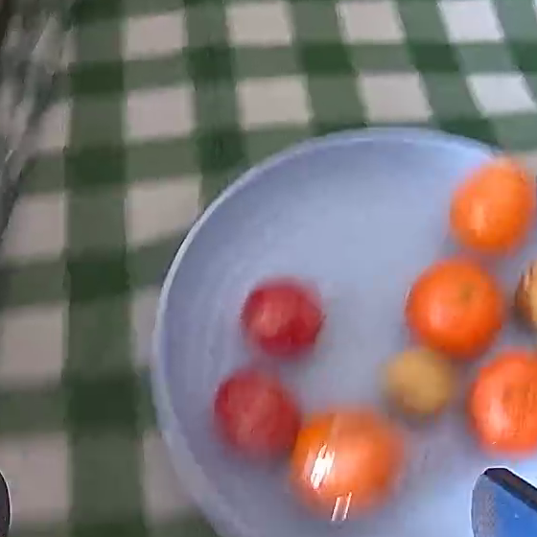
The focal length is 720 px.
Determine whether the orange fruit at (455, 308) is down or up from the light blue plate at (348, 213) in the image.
Down.
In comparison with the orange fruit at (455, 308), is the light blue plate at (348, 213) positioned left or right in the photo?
Left.
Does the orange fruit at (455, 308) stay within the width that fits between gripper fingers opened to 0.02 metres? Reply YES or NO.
NO.
